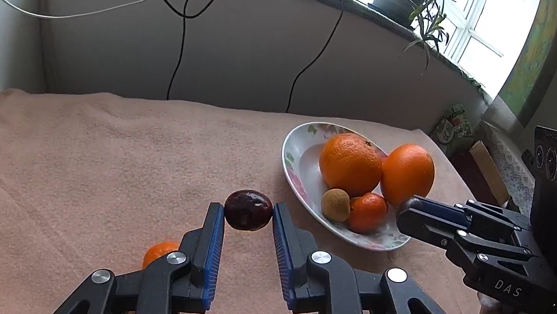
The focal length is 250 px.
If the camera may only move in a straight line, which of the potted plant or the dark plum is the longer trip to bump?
the potted plant

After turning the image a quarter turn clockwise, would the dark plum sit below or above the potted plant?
above

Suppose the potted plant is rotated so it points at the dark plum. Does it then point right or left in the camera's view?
left

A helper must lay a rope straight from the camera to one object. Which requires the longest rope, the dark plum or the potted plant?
the potted plant

